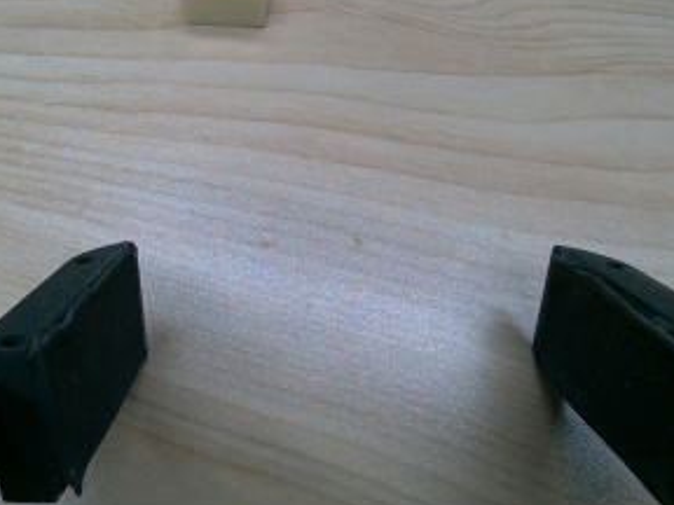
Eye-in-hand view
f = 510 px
What is the depth value of the surface at 427,5? Give it in mm. Number only.
152
ok so the surface at 647,176 and the surface at 155,337, which one is further away from the camera in this shot
surface at 647,176
Is it more than 51 millimetres from the camera to the surface at 59,155? (Y/N)
Y.
Between the surface at 155,337 and the surface at 457,260, how far is it? Give it in mm. Number only.
66
